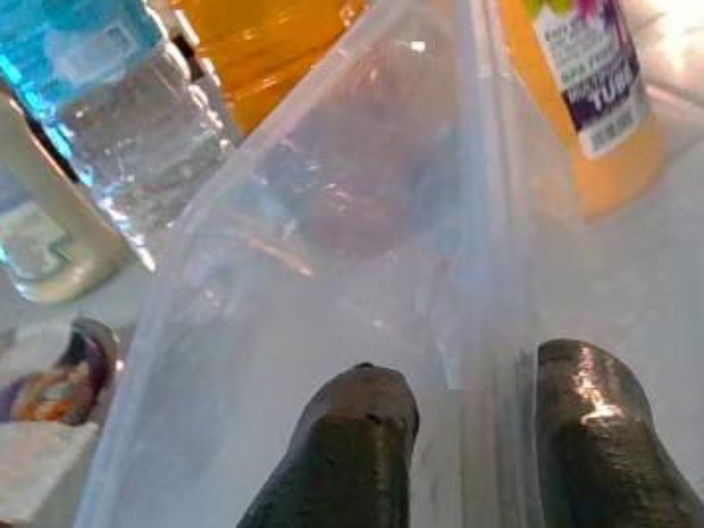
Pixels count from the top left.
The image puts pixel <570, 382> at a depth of 8.3 cm.
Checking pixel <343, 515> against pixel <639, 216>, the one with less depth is pixel <343, 515>.
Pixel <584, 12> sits 21.4 cm from the camera.
